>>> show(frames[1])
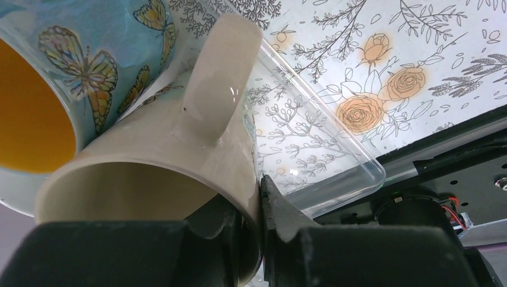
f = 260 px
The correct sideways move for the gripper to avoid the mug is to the right.
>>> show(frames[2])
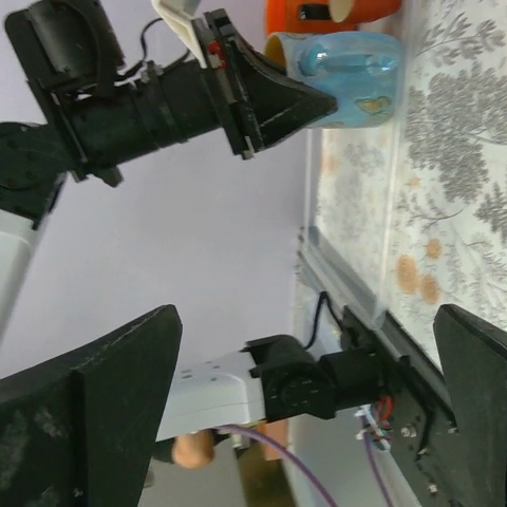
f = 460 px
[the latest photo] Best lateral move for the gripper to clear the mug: left.
